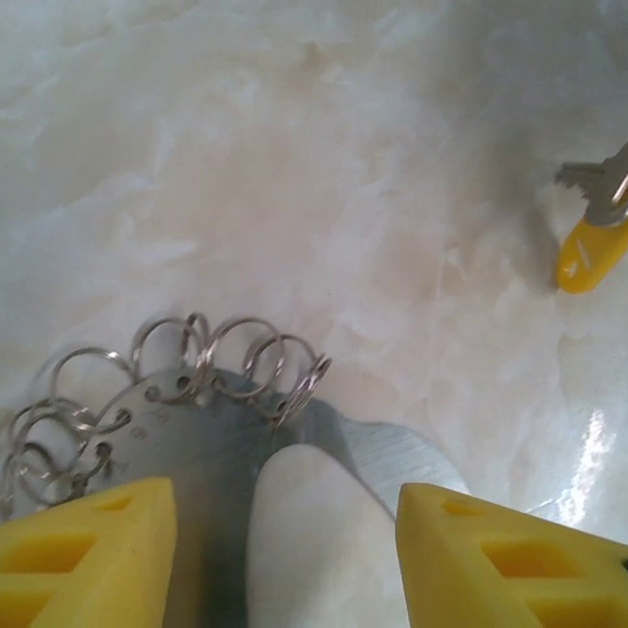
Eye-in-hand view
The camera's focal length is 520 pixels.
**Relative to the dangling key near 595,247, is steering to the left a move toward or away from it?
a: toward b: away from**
b

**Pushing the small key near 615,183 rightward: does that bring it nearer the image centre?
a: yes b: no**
b

